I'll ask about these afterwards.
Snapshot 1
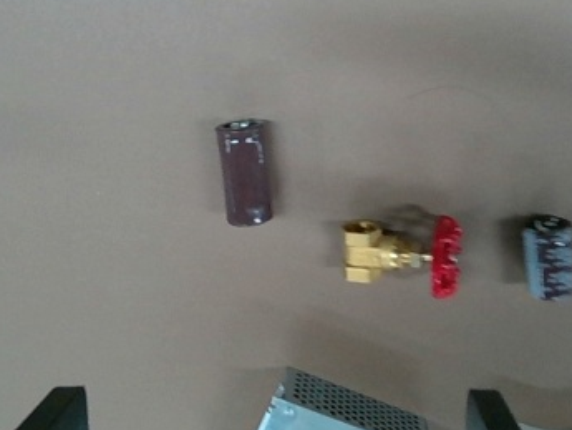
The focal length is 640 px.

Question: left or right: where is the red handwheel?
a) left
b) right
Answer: b

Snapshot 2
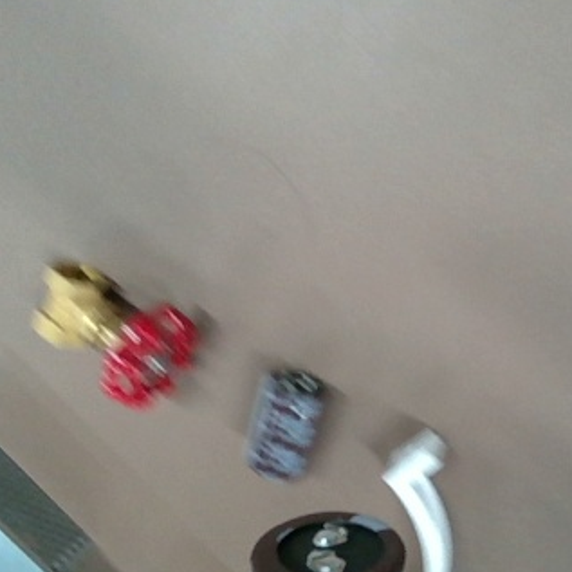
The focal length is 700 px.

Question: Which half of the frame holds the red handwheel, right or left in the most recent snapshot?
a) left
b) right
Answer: a

